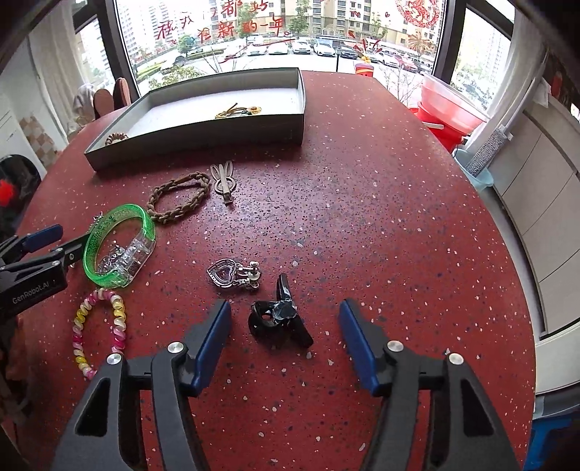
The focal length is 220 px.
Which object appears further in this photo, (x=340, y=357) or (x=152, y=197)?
(x=152, y=197)

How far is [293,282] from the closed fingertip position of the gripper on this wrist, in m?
0.02

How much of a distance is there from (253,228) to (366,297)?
0.09 meters

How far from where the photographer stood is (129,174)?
0.670 ft

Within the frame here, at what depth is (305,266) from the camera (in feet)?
0.47

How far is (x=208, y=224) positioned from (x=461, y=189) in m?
0.26

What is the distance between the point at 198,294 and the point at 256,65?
4.43 meters

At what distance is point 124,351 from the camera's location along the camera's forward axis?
0.11m

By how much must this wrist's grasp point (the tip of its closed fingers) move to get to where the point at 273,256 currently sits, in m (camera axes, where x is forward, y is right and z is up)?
(0.017, -0.008, 0.030)

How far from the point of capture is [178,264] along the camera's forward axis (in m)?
0.14

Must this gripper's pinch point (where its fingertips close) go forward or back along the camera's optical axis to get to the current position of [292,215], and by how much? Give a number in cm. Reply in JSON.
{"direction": "forward", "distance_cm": 3.4}

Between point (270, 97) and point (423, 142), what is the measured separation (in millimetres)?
228

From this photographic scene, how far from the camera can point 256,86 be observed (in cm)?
30.6

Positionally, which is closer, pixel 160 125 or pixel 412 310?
pixel 412 310

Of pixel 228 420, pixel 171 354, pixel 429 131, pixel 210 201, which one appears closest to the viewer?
pixel 171 354

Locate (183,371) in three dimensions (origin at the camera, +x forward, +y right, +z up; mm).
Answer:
(66, -36, -45)

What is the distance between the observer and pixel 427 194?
176 millimetres

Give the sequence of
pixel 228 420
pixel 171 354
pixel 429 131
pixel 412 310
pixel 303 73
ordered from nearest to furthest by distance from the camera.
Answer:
pixel 171 354
pixel 228 420
pixel 412 310
pixel 429 131
pixel 303 73

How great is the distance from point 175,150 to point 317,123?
166 mm

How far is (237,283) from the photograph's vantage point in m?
0.13

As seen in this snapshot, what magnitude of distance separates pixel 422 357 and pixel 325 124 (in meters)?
0.25

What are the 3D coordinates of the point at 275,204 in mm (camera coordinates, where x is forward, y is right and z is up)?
(169, -7, 33)

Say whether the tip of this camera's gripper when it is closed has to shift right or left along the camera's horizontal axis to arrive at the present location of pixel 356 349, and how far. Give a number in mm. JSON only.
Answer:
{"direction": "right", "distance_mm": 30}

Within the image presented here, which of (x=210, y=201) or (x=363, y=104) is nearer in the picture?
(x=210, y=201)

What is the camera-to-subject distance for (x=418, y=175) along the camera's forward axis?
19.0cm

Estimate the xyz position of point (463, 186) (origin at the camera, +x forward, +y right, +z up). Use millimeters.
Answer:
(187, 206, 71)

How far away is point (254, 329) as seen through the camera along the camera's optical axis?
116 mm
